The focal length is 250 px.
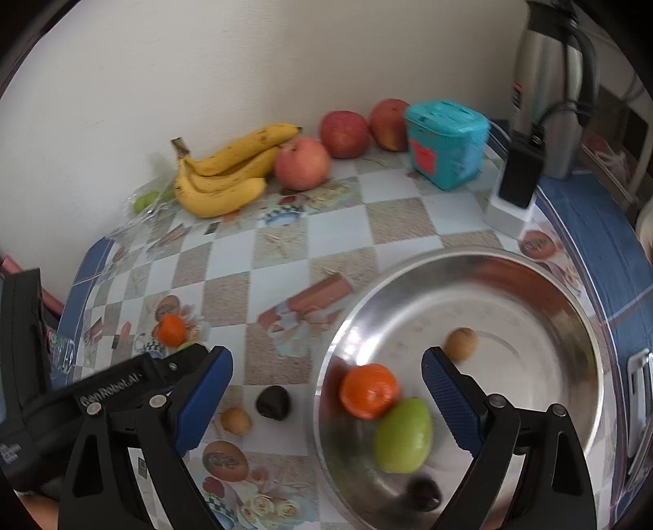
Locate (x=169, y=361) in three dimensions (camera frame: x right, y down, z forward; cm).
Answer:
(-10.1, 5.3, 13.3)

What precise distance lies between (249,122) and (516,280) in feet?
1.438

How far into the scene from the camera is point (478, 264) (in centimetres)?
17.6

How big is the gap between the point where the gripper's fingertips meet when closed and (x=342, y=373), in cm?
5.5

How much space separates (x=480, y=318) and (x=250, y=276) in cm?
22.9

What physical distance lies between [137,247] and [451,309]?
527mm

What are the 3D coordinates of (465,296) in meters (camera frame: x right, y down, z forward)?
(0.118, 0.013, 0.187)

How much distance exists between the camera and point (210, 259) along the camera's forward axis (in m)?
0.295

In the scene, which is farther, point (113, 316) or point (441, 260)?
point (113, 316)

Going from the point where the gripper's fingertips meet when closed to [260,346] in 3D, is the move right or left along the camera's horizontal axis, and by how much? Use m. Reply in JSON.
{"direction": "left", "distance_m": 0.061}

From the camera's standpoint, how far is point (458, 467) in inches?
4.94

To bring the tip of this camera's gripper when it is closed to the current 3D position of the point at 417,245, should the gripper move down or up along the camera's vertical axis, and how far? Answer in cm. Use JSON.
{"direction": "up", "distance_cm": 7.1}

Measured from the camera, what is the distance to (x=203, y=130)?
351mm

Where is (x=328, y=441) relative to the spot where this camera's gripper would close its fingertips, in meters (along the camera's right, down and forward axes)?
(0.001, 0.072, 0.014)

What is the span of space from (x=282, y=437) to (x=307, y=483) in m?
0.045

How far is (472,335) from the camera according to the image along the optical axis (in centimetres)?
15.6

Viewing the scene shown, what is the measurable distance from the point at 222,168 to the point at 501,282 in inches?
15.41

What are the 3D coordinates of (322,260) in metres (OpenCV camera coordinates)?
(-0.003, -0.020, 0.248)

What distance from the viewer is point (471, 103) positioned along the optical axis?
30.6 centimetres

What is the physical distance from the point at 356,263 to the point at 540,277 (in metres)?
0.170

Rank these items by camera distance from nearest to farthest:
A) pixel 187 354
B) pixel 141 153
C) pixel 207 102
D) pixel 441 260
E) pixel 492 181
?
pixel 187 354
pixel 441 260
pixel 492 181
pixel 207 102
pixel 141 153

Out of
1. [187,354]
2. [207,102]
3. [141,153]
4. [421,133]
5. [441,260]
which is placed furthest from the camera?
[141,153]

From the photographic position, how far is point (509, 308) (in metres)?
0.170

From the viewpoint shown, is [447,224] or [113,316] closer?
[447,224]

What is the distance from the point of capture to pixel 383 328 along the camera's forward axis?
0.192m

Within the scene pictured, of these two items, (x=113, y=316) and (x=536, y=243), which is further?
(x=113, y=316)

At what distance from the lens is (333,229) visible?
0.868 ft
